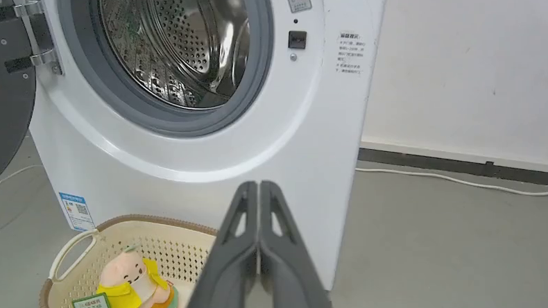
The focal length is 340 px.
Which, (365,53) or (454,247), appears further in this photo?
(454,247)

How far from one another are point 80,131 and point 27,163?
2.229 feet

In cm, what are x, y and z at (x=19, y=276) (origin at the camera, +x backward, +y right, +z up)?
(-67.4, -55.3, -26.5)

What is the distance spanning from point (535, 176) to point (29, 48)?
123.1 cm

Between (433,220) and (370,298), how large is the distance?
0.313 m

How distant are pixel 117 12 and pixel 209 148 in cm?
31.7

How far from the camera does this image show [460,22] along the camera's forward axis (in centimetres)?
85.1

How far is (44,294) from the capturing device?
472 mm

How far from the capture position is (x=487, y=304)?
2.171 feet

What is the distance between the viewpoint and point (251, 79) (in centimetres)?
48.1

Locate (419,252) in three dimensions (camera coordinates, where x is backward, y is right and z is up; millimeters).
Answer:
(-780, 328, -223)

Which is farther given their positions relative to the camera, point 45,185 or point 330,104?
point 45,185

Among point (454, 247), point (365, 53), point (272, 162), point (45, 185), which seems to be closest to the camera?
point (365, 53)

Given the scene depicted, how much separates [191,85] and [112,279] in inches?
20.97

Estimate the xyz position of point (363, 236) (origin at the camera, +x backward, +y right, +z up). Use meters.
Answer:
(-0.820, 0.212, -0.197)

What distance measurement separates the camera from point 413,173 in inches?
41.45

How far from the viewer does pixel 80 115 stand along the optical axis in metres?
0.591

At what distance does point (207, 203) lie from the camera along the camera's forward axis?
0.600 metres

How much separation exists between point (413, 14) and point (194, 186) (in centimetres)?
68.2

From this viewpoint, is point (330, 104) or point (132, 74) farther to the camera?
point (132, 74)

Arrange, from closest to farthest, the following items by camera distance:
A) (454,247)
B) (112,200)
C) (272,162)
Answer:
(272,162) → (112,200) → (454,247)

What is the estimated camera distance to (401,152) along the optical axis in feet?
3.422

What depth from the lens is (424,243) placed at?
0.804m
